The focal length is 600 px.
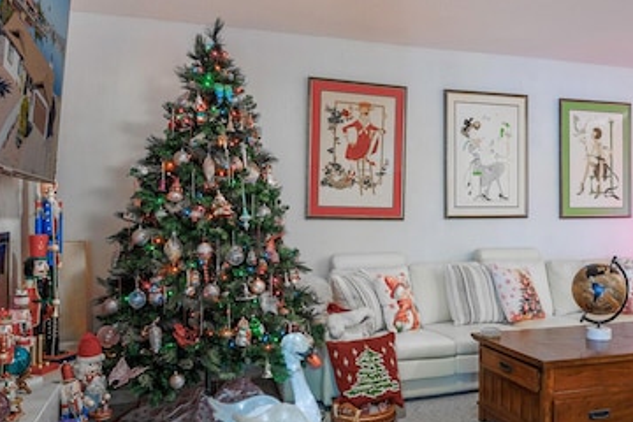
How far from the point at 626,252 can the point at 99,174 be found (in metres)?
4.46

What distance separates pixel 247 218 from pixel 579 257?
3.28m

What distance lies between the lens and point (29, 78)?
2201 millimetres

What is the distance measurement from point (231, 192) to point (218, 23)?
0.94 meters

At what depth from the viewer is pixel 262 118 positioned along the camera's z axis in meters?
4.45

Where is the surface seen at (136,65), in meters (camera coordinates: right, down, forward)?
(-1.20, -0.98, 4.24)

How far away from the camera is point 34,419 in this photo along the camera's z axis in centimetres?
222

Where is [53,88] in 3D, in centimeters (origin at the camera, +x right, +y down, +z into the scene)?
(-111, -52, 272)

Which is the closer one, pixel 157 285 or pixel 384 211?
pixel 157 285

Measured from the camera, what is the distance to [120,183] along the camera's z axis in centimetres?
421

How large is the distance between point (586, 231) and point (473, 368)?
2.03 meters

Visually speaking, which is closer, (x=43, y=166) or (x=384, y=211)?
(x=43, y=166)

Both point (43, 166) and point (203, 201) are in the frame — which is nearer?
point (43, 166)

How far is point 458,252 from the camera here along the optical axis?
15.9ft

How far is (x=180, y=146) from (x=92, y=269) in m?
1.35

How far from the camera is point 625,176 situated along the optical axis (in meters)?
5.20

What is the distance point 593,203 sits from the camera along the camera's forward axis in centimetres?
513

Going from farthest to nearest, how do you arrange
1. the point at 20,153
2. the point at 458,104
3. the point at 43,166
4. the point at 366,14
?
the point at 458,104 > the point at 366,14 > the point at 43,166 > the point at 20,153

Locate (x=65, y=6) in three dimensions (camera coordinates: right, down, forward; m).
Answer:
(-1.06, -0.88, 2.72)

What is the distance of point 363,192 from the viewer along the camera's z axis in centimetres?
459

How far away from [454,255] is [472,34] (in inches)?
68.5

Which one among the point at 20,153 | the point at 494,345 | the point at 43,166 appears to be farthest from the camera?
the point at 494,345

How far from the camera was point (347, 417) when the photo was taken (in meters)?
3.34
